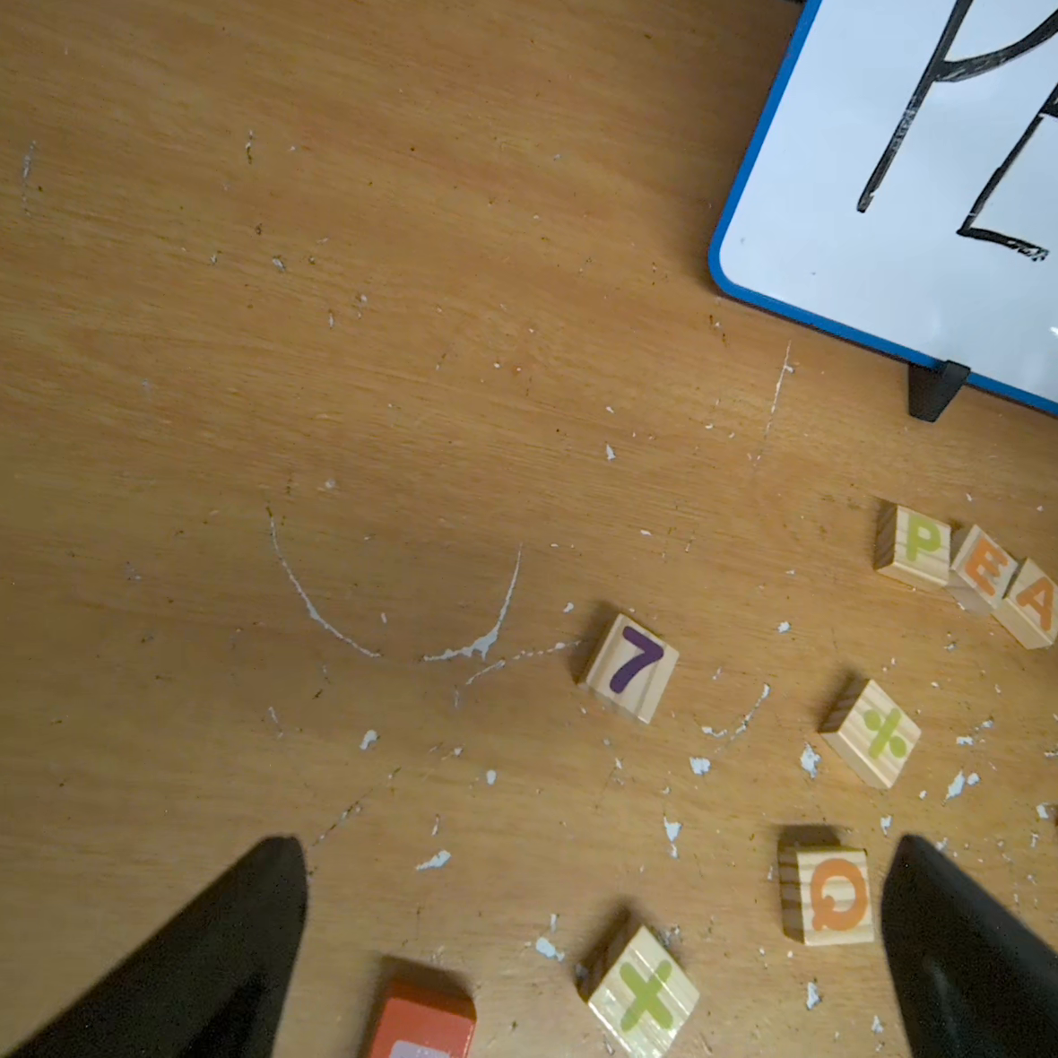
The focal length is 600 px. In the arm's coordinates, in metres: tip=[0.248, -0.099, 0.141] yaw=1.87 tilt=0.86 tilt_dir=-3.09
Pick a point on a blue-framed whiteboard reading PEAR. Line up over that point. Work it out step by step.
Blue-framed whiteboard reading PEAR: pixel (864, 290)
Going straight down, the gripper lands at: (468, 805)
Error right in the picture ~ 0.177 m
Error up in the picture ~ 0.217 m
Picture right, in the arm's axes = (cos(yaw), sin(yaw)) = (cos(1.87), sin(1.87)) = (-0.295, 0.956)
Picture up, in the arm's axes = (-sin(yaw), cos(yaw)) = (-0.956, -0.295)
Move = error right * picture right + error up * picture up = 0.177 * (-0.295, 0.956) + 0.217 * (-0.956, -0.295) = (-0.260, 0.105) m
New position = tip + move = (0.248, -0.099) + (-0.260, 0.105) = (-0.012, 0.006) m
Distance to move = sqrt((-0.260)**2 + 0.105**2) = 0.280 m
Lined up before moving (within 0.02 m)? 0.280 >= 0.02, so no
